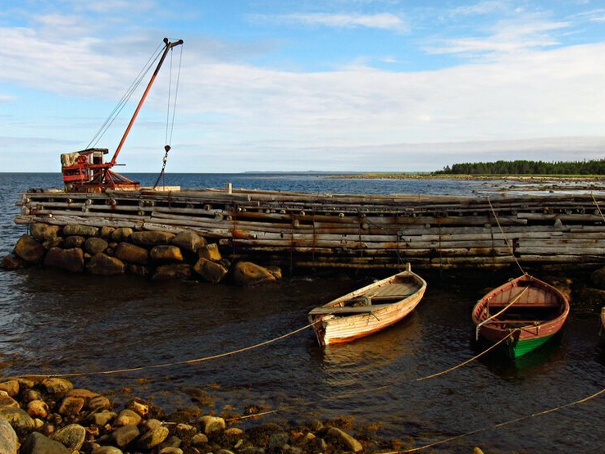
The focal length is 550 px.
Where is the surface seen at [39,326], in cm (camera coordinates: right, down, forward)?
(-853, 325, 1730)

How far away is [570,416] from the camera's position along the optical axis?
11.7m

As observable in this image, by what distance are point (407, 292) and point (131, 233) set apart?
13.3 metres

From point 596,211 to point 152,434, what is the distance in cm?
2062

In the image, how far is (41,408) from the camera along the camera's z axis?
408 inches

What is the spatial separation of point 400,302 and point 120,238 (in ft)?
47.0

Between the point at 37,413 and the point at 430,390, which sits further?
the point at 430,390

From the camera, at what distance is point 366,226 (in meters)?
24.4

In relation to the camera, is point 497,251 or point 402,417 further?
point 497,251

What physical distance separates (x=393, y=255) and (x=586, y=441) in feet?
46.1

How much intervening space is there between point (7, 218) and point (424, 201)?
44228mm

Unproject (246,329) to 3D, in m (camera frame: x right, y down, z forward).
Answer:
(-1.79, 3.26, 17.24)

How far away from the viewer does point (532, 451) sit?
10.1m

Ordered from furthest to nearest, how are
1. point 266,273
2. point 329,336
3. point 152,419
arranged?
1. point 266,273
2. point 329,336
3. point 152,419

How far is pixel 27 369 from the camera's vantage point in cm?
1363

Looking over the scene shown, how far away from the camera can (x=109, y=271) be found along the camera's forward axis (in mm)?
24460

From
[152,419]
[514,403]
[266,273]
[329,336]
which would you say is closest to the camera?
[152,419]

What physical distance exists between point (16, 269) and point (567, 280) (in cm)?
2455

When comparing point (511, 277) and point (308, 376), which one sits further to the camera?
point (511, 277)

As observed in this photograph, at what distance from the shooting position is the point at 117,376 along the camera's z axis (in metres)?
13.1

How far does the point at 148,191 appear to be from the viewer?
27639mm

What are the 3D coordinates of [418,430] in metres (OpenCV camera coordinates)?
(2.22, 3.94, 10.74)

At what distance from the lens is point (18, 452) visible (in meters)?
7.98
